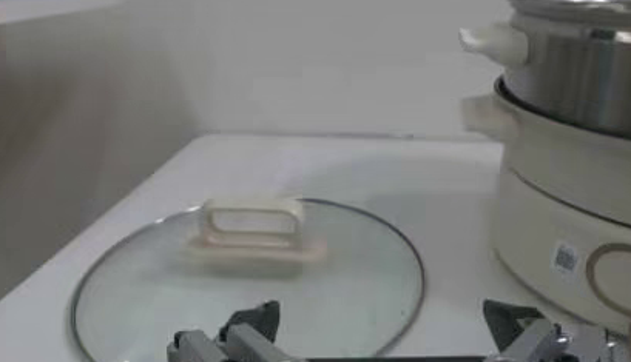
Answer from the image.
[request] Of the spot at (391, 328) and the spot at (449, 194), which sits deeper in the scene?
[reply] the spot at (449, 194)
[request] distance from camera to the spot at (454, 305) (inches)?
[reply] 15.4 in
[request] For the spot at (272, 139) and the spot at (574, 313), which is farther from the camera?
[reply] the spot at (272, 139)
[request] What depth does the camera see the spot at (159, 222) at (inches)?
[reply] 20.7 in
[request] Camera distance of the spot at (150, 127) (inches)?
[reply] 31.7 in
[request] Not the pixel distance, the real one: how far is the spot at (150, 127) from the spot at (272, 139) (inches)?
[reply] 7.7 in
[request] Estimate how far the spot at (159, 222) lies from the spot at (574, 313) in the physical scene. Give it in inches.
[reply] 15.4 in
